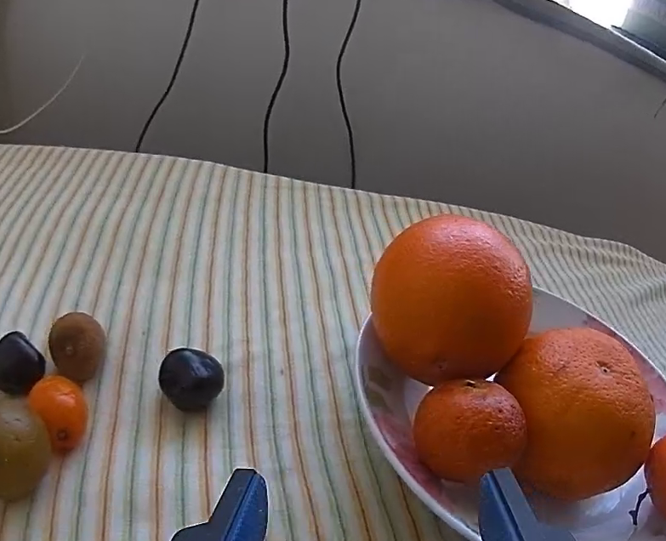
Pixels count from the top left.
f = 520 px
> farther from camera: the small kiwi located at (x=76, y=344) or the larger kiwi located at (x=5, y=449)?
the small kiwi
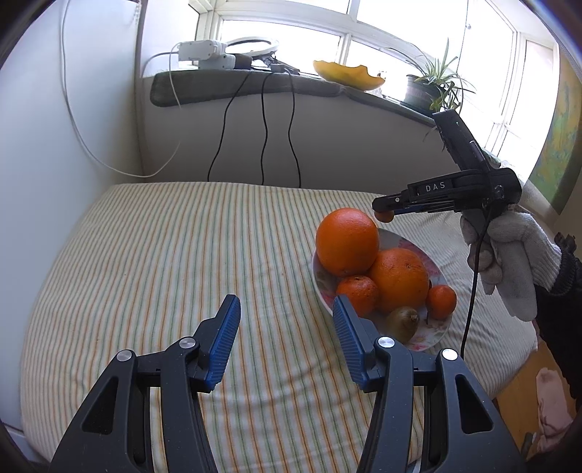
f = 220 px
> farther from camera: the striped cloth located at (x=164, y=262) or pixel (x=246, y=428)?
the striped cloth located at (x=164, y=262)
